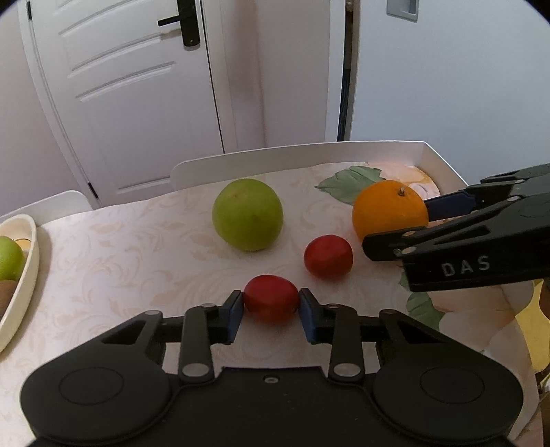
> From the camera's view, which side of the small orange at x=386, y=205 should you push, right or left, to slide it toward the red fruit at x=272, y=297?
right
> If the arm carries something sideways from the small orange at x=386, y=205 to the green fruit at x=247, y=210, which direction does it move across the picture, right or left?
left
